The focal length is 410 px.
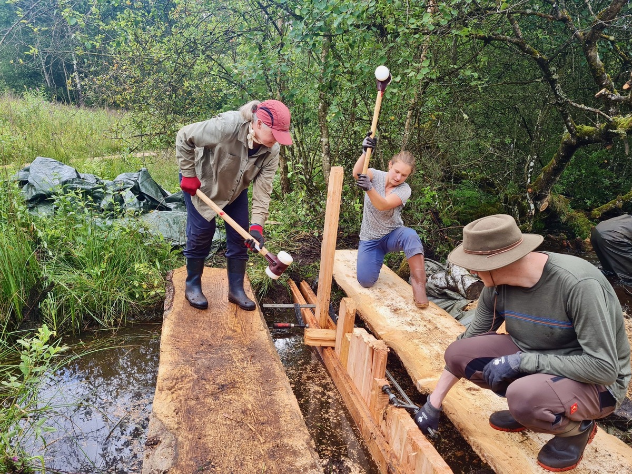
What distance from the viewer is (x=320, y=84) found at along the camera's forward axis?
4832 millimetres

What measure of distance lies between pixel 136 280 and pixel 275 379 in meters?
2.16

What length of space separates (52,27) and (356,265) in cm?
521

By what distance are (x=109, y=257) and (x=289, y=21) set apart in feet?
12.0

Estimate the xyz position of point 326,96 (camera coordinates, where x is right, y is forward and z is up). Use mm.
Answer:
(132, 5059, 1724)

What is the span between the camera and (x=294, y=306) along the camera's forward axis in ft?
12.8

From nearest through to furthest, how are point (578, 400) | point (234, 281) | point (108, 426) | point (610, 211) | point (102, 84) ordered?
1. point (578, 400)
2. point (108, 426)
3. point (234, 281)
4. point (102, 84)
5. point (610, 211)

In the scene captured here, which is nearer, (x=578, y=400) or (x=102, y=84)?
(x=578, y=400)

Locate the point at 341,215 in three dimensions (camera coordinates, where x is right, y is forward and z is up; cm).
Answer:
(36, 582, 31)

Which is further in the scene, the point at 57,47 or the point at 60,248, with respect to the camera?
the point at 57,47

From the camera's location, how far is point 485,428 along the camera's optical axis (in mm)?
2289

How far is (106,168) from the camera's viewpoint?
6.18 meters

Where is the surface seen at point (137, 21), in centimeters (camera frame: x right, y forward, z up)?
(-233, 538, 281)

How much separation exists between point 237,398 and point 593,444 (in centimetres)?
193

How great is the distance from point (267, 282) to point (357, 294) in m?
1.16

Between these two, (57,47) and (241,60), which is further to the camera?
(57,47)

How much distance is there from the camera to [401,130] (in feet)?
18.2

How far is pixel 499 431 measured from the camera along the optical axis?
7.46 ft

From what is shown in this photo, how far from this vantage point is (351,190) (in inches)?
224

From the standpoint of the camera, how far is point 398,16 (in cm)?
432

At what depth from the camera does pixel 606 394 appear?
6.33 feet

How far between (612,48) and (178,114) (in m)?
6.34

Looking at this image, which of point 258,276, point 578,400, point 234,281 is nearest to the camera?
point 578,400
